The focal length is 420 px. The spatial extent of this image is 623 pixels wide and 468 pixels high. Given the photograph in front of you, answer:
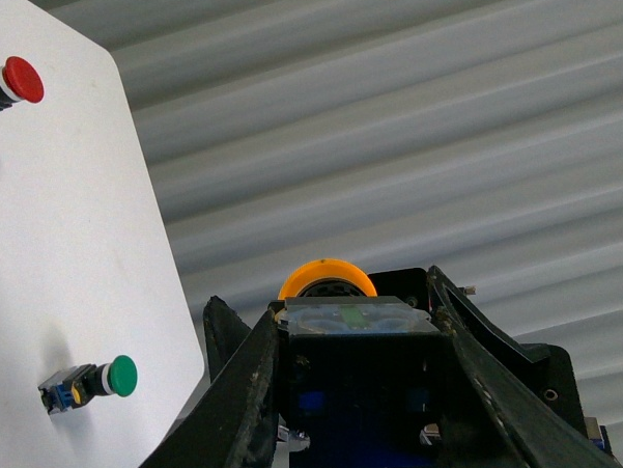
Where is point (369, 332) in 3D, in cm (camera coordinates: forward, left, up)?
(8.7, -1.2, -2.1)

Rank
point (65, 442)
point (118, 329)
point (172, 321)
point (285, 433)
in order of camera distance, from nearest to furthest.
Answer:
point (285, 433)
point (65, 442)
point (118, 329)
point (172, 321)

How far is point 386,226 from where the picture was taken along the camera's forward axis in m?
0.892

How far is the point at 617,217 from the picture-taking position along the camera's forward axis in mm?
903

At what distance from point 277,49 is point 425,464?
2.851 ft

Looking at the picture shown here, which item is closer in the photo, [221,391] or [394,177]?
[221,391]

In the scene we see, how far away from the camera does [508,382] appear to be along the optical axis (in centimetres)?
7.3

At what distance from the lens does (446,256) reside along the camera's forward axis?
0.904 meters

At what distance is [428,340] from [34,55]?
592mm

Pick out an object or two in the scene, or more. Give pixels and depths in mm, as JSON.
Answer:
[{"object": "green button", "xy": [97, 381], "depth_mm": 365}]

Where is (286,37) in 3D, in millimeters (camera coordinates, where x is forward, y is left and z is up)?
(836, 50, 395)

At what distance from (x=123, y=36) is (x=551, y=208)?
0.954 meters

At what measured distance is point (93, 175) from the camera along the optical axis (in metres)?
0.557

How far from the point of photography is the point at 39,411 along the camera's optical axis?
0.356 meters

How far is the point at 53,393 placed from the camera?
0.362 meters

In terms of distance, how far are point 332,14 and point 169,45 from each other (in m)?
0.330

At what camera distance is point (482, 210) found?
89.2 cm

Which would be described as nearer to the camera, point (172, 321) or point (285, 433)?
point (285, 433)
